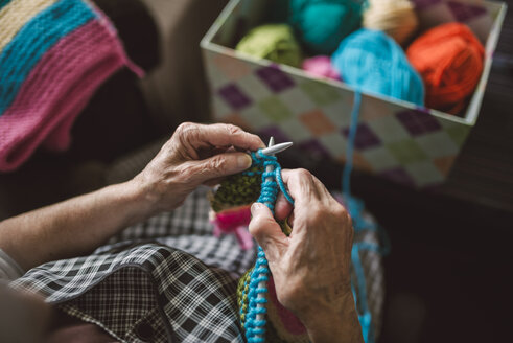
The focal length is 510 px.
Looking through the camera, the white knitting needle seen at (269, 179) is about 47.1 cm away.
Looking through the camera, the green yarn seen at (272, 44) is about 69.3 cm away.
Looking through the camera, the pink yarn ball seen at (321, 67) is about 71.1 cm away.
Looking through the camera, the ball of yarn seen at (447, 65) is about 66.0 cm away.
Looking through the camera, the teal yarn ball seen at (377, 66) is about 66.9 cm away.
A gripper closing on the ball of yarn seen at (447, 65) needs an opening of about 8.9 cm.
